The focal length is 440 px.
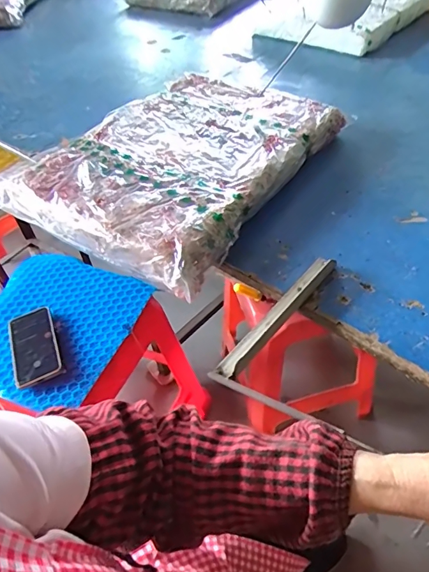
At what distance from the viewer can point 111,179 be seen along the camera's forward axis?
2.224 ft

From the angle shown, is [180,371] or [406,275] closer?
[406,275]

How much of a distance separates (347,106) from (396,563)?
99.6 cm

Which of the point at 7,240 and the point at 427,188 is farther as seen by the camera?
the point at 7,240

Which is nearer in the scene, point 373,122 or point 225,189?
point 225,189

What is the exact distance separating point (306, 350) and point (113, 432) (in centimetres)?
107.8

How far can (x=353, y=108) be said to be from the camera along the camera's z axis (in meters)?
0.891

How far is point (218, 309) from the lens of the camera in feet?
4.585

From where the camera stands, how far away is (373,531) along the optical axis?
1.019 metres

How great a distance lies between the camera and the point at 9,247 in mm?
1760

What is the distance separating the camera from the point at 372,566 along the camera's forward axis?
0.985 meters

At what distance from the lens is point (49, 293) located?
928 mm

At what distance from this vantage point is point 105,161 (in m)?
0.722

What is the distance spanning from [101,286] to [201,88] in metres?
0.461

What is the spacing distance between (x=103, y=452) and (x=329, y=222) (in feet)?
1.642

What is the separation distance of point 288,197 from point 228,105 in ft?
0.855

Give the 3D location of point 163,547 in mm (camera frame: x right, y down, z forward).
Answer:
(-39, 197, 336)

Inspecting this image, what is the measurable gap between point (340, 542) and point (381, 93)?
986 millimetres

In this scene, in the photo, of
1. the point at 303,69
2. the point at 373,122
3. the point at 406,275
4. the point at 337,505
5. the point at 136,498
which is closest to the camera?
the point at 337,505

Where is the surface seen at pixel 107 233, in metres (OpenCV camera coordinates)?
(-0.145, -0.072, 0.604)

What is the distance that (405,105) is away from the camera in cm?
89.5

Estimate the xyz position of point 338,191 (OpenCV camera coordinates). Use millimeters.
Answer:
(207, -159, 728)

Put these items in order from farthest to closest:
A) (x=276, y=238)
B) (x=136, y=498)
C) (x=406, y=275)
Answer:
1. (x=276, y=238)
2. (x=406, y=275)
3. (x=136, y=498)
